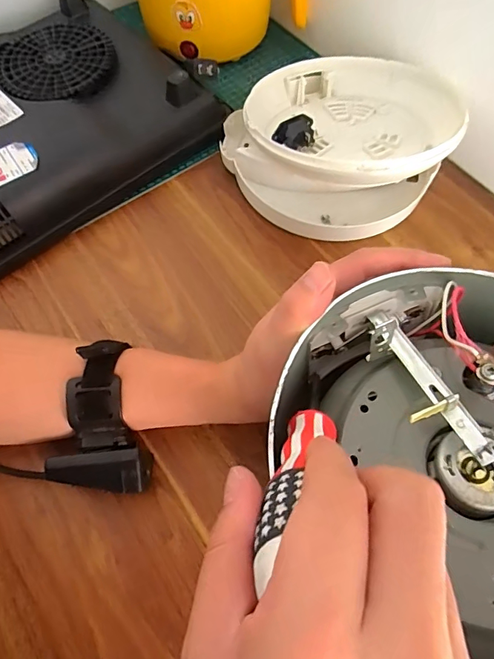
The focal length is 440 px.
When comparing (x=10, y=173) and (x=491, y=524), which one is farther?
(x=10, y=173)

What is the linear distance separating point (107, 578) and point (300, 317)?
0.234 metres

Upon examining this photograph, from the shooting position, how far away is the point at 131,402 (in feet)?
1.010

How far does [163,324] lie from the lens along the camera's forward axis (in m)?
0.403

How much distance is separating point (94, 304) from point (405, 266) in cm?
27.8

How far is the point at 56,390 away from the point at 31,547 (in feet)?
0.395

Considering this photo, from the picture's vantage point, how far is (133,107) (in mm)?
463

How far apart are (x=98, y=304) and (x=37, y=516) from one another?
0.595ft

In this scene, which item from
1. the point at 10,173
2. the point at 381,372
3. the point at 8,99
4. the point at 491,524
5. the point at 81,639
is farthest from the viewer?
the point at 8,99

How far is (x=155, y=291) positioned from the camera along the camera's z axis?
0.417 meters

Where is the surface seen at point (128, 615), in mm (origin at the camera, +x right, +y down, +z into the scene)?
(-80, 192, 299)

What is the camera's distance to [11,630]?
29.9cm

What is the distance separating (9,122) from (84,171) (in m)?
0.089

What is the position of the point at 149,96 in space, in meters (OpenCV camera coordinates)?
(-0.103, -0.245, 0.467)

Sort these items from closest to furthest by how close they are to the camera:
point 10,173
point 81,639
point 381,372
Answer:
point 381,372, point 81,639, point 10,173

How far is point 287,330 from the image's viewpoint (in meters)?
0.242

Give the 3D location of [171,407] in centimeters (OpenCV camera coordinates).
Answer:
(-5.3, 5.5, 31.1)

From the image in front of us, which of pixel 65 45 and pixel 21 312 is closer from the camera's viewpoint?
pixel 21 312

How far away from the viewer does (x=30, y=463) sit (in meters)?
0.341

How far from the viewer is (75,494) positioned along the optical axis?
33.9 cm

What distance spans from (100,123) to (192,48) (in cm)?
16.9

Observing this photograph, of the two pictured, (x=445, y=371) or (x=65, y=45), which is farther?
(x=65, y=45)

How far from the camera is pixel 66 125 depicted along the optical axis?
0.443 metres
